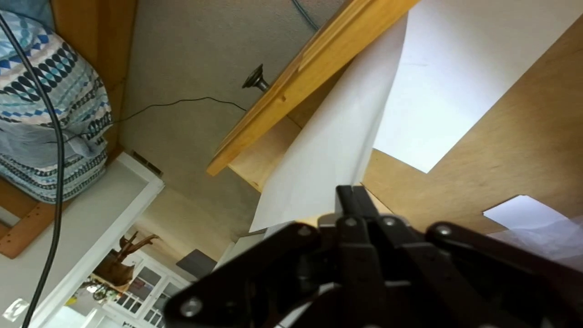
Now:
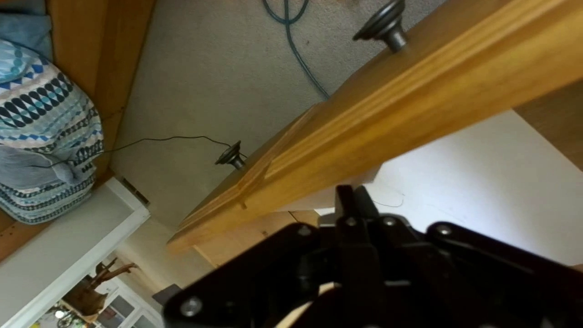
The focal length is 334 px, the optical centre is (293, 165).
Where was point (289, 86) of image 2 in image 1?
[289, 34]
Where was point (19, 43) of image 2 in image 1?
[22, 14]
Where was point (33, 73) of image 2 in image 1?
[39, 44]
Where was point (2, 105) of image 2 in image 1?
[15, 79]
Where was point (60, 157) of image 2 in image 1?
[74, 132]
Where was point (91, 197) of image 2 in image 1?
[105, 173]
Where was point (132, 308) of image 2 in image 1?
[159, 276]
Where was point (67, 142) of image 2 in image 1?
[78, 115]
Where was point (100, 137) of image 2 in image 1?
[108, 109]
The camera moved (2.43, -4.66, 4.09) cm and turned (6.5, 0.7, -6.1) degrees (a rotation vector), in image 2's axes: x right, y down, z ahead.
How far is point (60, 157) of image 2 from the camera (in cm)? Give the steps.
Match in image 1: (74, 132)
Lens distortion: small
With the camera's turn undone = (74, 132) rotated by (-6.5, -0.7, 6.1) degrees = (73, 147)
Shift in x = 73 − 60 = 13 px
Pixels from centre = 73 − 293 = -220 px
Depth = (focal length × move right − pixels from centre × move ahead) / shift = (334 × 2.43 − (-220) × 4.09) / 13 = (811.62 − (-899.8)) / 13 = 1711.42 / 13 = 131.6 cm
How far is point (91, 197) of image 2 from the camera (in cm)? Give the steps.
Match in image 1: (105, 173)
Lens distortion: small
With the camera's turn undone = (105, 173) rotated by (-6.5, -0.7, 6.1) degrees = (97, 191)
Shift in x = 97 − 91 = 6 px, too small to triangulate
Depth by eye ≈ 257.6 cm
